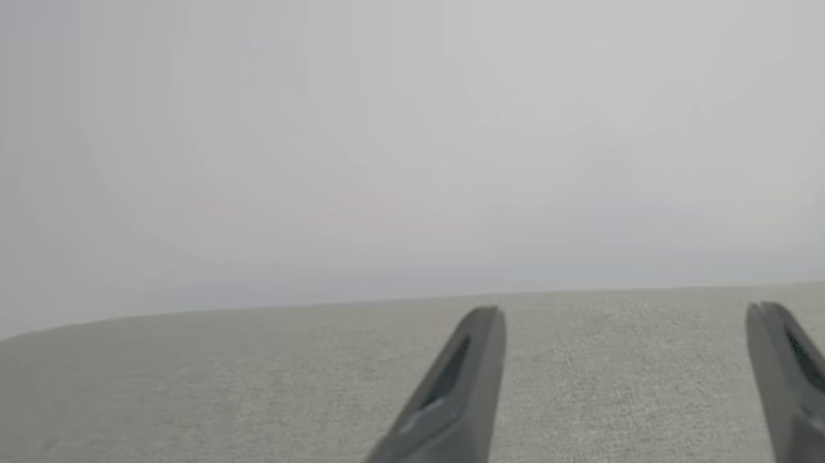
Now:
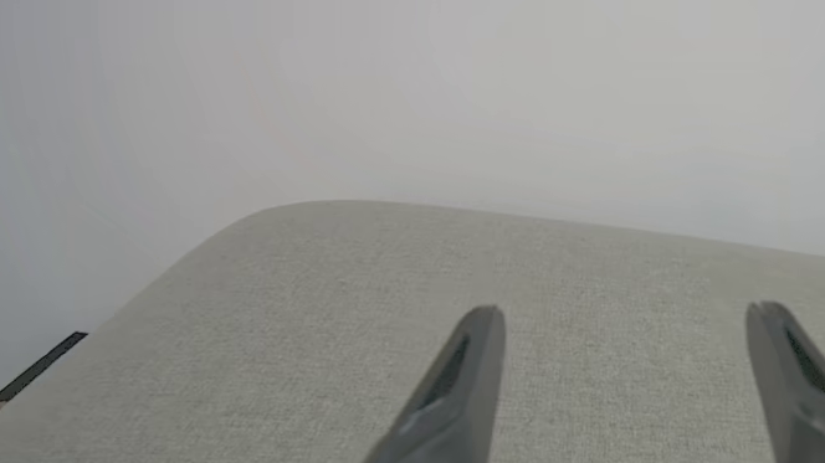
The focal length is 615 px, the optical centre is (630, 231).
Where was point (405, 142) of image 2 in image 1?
[160, 217]
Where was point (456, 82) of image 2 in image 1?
[211, 131]
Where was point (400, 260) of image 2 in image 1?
[89, 448]
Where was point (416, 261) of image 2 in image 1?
[114, 446]
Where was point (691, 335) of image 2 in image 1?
out of view
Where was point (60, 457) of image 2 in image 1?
out of view
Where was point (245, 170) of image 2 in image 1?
out of view
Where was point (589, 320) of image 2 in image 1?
out of view
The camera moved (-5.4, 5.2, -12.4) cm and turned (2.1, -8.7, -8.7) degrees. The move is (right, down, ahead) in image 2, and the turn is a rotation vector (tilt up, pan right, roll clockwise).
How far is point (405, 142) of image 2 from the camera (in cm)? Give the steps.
Match in image 1: (160, 217)
Lens distortion: too large to triangulate
Depth ≈ 66.4 cm
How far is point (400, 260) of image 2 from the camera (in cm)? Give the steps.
Match in image 1: (89, 448)
Lens distortion: too large to triangulate
Depth ≈ 41.8 cm
